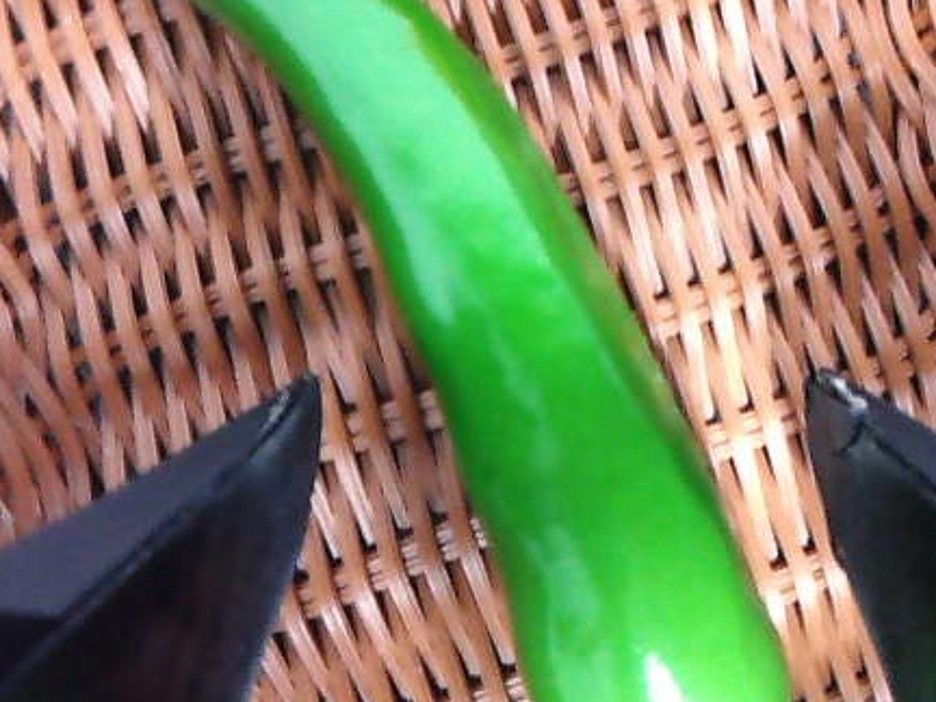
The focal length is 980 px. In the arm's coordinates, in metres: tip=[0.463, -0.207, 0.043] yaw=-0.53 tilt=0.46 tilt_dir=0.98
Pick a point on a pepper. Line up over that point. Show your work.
Pepper: pixel (642, 622)
Going straight down, the gripper lands at: (568, 405)
Error right in the picture ≈ 0.008 m
Error up in the picture ≈ -0.023 m
Picture right, in the arm's axes = (cos(yaw), sin(yaw)) = (cos(-0.53), sin(-0.53)) = (0.863, -0.506)
Picture up, in the arm's axes = (-sin(yaw), cos(yaw)) = (0.506, 0.863)
Move = error right × picture right + error up × picture up = 0.008 × (0.863, -0.506) + (-0.023) × (0.506, 0.863) = (-0.005, -0.024) m
Goal = tip + move = (0.463, -0.207) + (-0.005, -0.024) = (0.458, -0.231) m
Length of the move = √((-0.005)² + (-0.024)²) = 0.025 m
Lined up before the move (within 0.02 m)? 0.025 ≥ 0.02, so no
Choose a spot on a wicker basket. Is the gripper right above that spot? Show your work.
Wicker basket: pixel (930, 157)
Going straight down, the gripper lands at: (568, 405)
Error right in the picture ≈ 0.056 m
Error up in the picture ≈ 0.036 m
Picture right, in the arm's axes = (cos(yaw), sin(yaw)) = (cos(-0.53), sin(-0.53)) = (0.863, -0.506)
Picture up, in the arm's axes = (-sin(yaw), cos(yaw)) = (0.506, 0.863)
Move = error right × picture right + error up × picture up = 0.056 × (0.863, -0.506) + 0.036 × (0.506, 0.863) = (0.067, 0.003) m
Goal = tip + move = (0.463, -0.207) + (0.067, 0.003) = (0.530, -0.204) m
Length of the move = √(0.067² + 0.003²) = 0.067 m
Lined up (within 0.02 m)? 0.067 ≥ 0.02, so no
